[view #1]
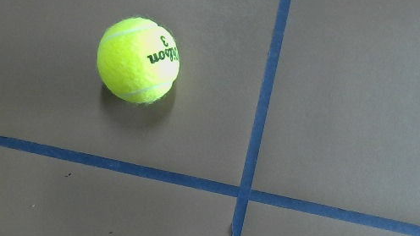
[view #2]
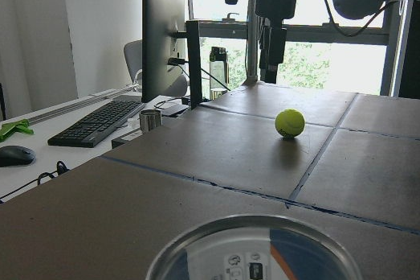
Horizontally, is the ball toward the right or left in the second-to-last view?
left
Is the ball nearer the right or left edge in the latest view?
right
